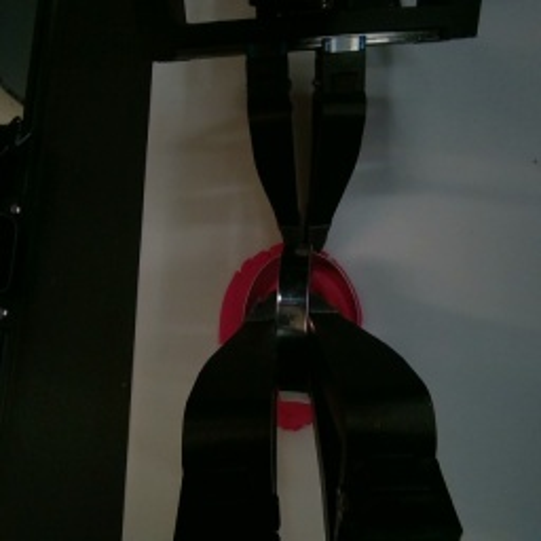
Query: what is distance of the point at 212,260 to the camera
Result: around 204 mm
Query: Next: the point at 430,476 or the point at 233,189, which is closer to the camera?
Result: the point at 430,476
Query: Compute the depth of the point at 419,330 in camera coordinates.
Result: around 180 mm
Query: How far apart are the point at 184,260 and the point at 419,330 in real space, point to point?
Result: around 141 mm
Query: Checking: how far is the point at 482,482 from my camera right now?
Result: around 165 mm
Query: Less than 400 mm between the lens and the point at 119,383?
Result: yes
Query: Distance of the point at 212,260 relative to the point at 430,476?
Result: around 157 mm
